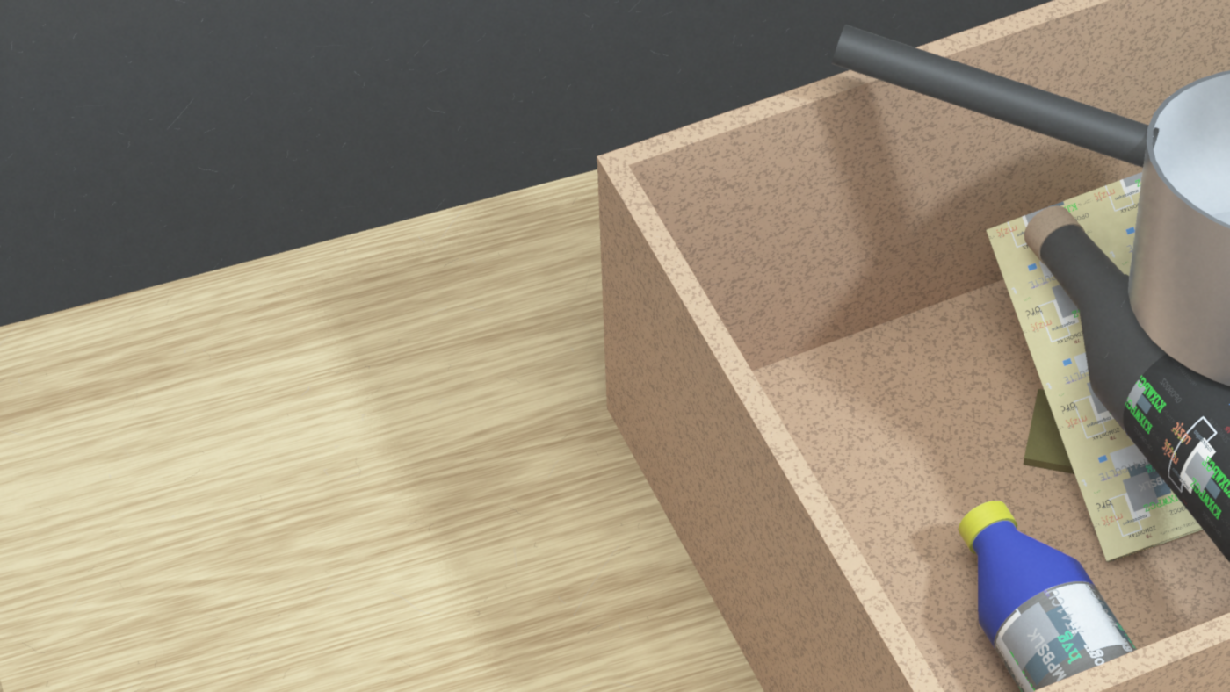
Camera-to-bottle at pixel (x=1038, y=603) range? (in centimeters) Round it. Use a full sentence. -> From the viewpoint of this photo, the bottle at pixel (x=1038, y=603) is 160 cm away.
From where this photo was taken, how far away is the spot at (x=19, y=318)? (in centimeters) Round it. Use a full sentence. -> The spot at (x=19, y=318) appears at a camera distance of 210 cm.
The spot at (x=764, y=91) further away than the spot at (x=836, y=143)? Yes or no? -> Yes
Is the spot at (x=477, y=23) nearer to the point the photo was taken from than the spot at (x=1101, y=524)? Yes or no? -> No
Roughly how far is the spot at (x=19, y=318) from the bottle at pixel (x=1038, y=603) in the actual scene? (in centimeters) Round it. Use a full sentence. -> A straight line from the spot at (x=19, y=318) to the bottle at pixel (x=1038, y=603) would be 83 cm long.
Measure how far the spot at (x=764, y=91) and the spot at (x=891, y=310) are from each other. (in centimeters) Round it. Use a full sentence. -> The spot at (x=891, y=310) lies at a distance from the spot at (x=764, y=91) of about 42 cm.
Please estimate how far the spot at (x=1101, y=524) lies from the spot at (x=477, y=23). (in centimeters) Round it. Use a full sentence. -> The actual distance between the spot at (x=1101, y=524) and the spot at (x=477, y=23) is close to 59 cm.
